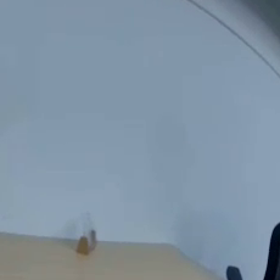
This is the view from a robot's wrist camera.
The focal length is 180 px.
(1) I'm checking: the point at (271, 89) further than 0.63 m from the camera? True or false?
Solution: True.
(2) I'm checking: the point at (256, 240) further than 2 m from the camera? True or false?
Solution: False.
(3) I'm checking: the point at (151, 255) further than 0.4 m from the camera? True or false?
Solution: True.
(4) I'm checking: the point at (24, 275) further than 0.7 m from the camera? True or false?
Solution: False.
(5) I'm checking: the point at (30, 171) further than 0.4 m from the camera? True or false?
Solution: True.
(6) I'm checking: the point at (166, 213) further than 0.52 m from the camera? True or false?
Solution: True.
